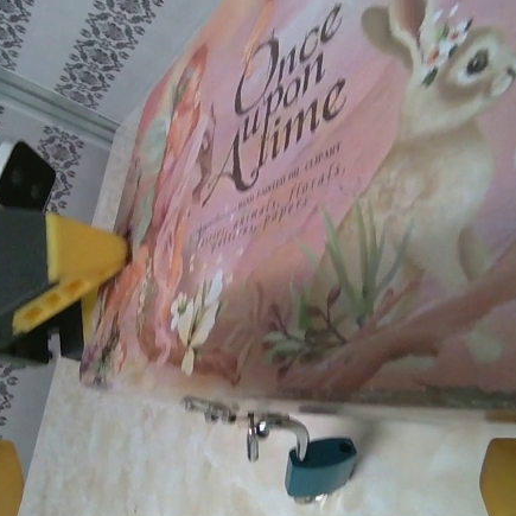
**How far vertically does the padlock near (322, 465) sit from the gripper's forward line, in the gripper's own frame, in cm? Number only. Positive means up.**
-5.5

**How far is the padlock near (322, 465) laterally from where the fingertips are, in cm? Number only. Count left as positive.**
-2.5

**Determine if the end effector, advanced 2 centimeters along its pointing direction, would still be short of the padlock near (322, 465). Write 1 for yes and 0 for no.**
1

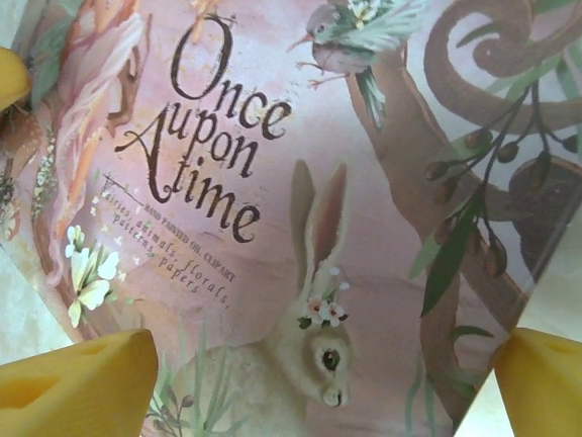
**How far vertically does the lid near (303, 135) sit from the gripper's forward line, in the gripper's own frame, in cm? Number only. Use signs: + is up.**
4.4

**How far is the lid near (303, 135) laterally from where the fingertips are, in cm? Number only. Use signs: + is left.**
0.5

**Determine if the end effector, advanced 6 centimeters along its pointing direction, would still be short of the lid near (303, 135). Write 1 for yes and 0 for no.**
0

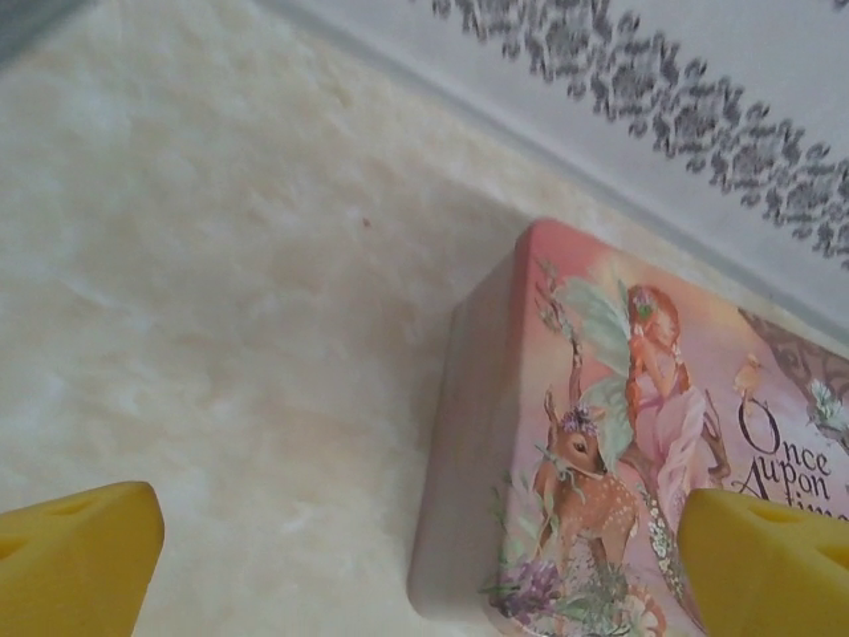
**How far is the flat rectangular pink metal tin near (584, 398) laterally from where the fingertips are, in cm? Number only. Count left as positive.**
-6.7

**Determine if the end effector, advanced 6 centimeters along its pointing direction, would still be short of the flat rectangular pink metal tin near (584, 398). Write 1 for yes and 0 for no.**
1

